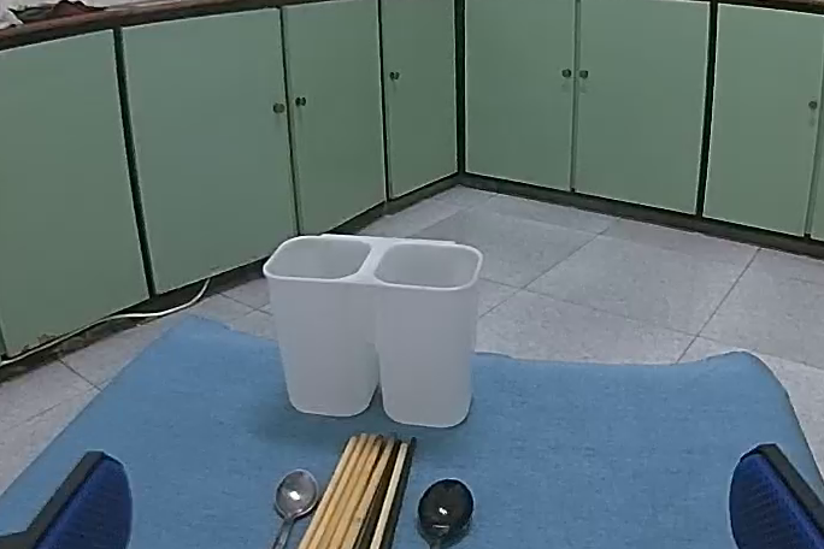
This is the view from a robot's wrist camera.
Going straight to the black plastic spoon at (447, 501) from the silver spoon at (300, 489), does the wrist move toward the image's right or left side? Answer: right
Once the picture is given a quarter turn to the right, is the silver spoon at (300, 489) positioned lower or higher than the black plastic spoon at (447, 501)? Answer: higher
